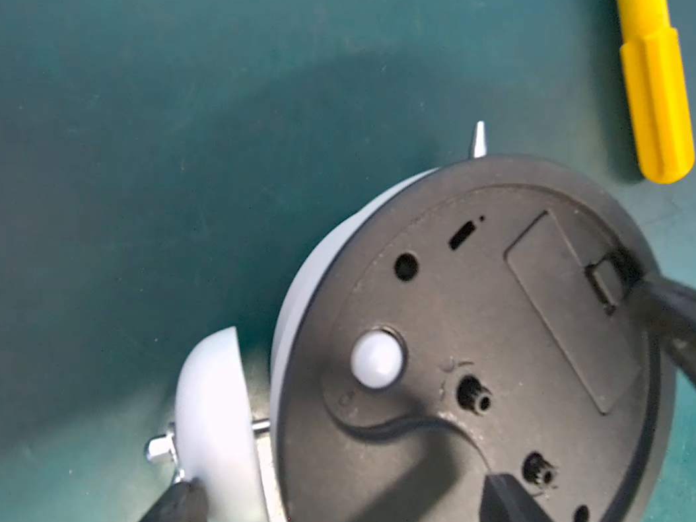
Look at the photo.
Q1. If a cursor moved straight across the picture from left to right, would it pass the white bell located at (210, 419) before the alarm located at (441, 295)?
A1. Yes

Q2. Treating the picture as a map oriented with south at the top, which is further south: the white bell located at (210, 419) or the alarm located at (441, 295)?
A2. The alarm

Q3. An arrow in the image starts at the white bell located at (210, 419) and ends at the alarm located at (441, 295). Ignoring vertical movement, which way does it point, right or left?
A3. Right

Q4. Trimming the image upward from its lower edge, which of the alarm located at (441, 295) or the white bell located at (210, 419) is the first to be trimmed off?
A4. The white bell

